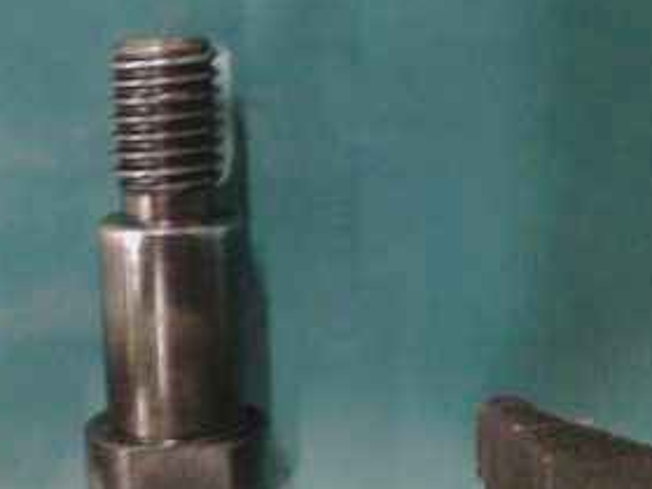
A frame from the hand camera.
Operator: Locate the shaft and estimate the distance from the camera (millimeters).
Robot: (171, 391), 146 millimetres
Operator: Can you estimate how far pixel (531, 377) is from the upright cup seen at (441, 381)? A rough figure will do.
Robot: I don't see an upright cup.
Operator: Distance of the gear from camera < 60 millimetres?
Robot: I don't see any gear in this image.
